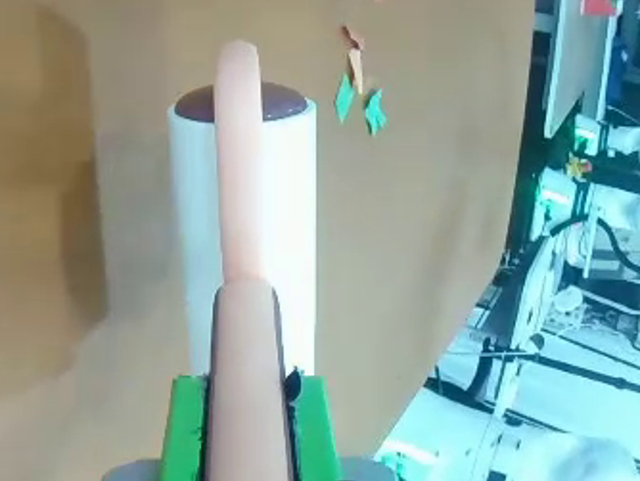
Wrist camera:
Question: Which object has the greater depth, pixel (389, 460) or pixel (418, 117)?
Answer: pixel (389, 460)

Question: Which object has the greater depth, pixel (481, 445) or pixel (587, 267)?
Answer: pixel (587, 267)

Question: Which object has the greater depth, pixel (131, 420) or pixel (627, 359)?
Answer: pixel (627, 359)

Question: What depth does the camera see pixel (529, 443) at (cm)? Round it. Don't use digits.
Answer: ninety-five centimetres

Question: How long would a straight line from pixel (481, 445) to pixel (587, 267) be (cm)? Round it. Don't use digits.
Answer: two hundred twenty-two centimetres

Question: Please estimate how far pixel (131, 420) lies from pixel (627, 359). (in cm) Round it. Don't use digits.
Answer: four hundred ninety centimetres

